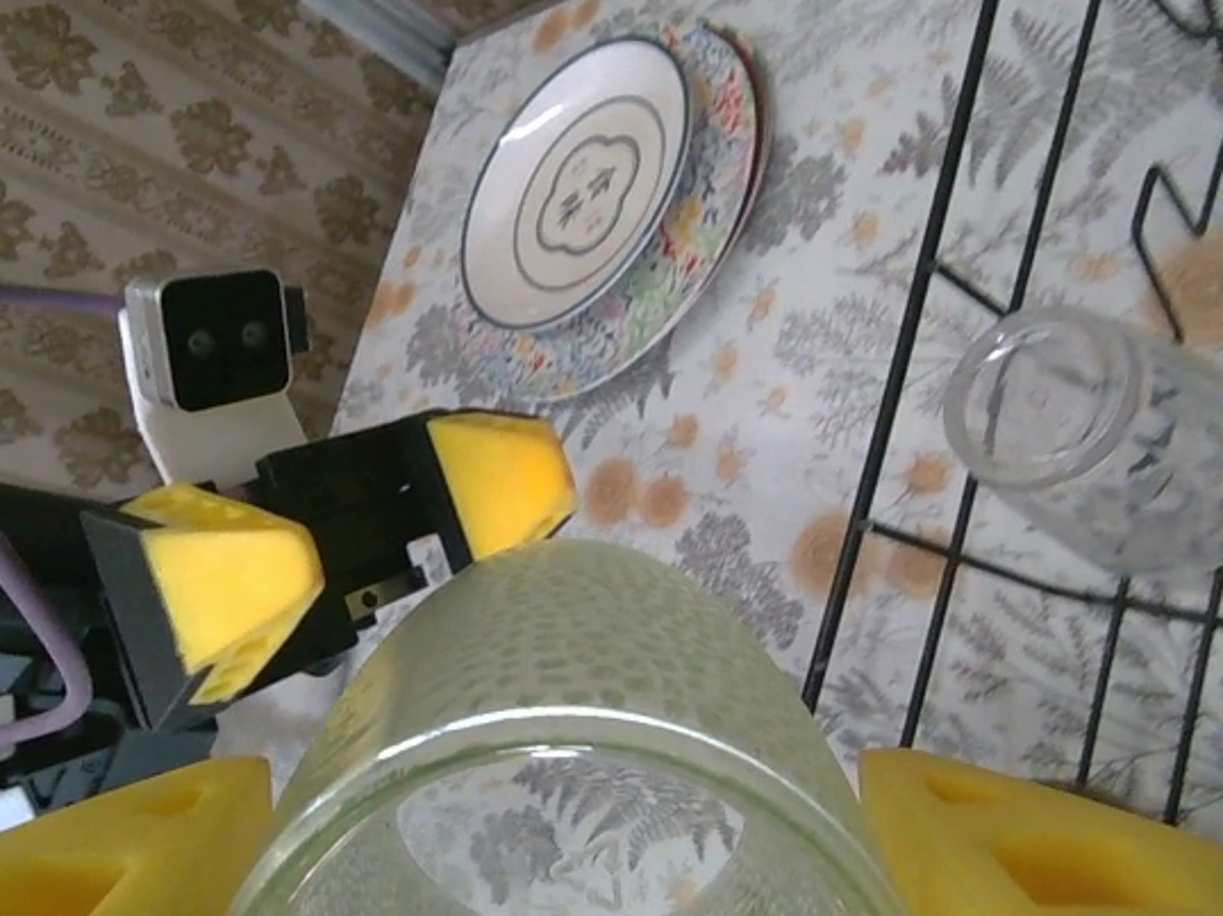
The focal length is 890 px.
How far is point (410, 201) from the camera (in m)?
0.795
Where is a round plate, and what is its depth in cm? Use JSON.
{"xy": [580, 173], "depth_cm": 58.1}
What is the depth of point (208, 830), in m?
0.074
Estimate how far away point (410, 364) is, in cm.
71.1
